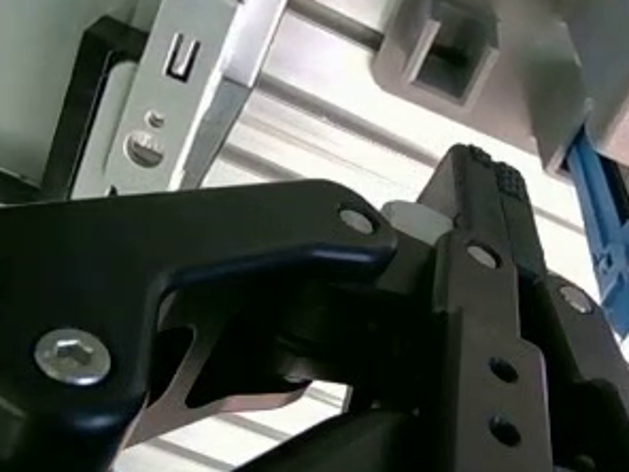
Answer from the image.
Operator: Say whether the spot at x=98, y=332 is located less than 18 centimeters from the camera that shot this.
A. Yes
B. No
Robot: A
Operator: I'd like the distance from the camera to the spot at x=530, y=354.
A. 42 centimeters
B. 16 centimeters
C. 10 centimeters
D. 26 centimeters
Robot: C
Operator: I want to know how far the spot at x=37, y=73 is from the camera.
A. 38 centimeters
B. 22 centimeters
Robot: B
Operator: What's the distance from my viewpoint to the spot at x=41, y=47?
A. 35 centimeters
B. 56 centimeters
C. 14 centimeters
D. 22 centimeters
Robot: D
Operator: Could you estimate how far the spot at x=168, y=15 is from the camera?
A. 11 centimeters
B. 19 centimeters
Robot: B
